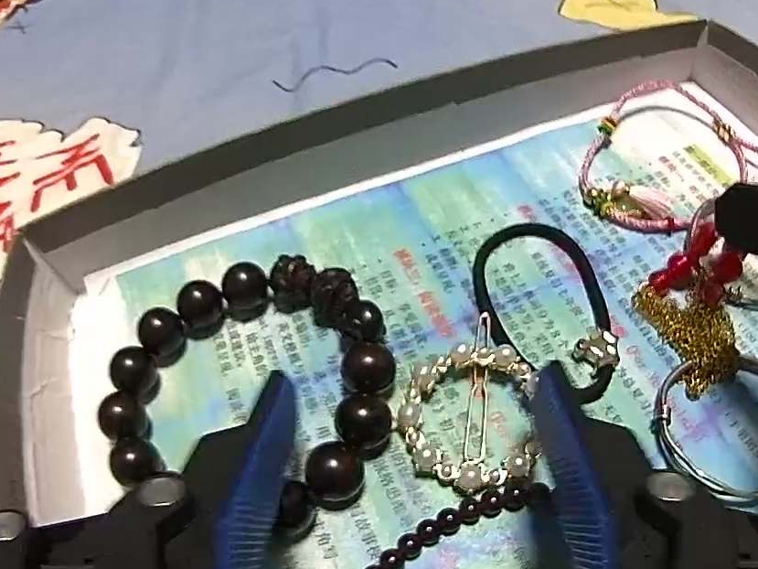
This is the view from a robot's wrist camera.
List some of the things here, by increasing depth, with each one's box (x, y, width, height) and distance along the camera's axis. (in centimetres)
black bead bracelet: [98, 255, 298, 283]; 12.0 cm
black hair tie: [472, 223, 147, 181]; 14.9 cm

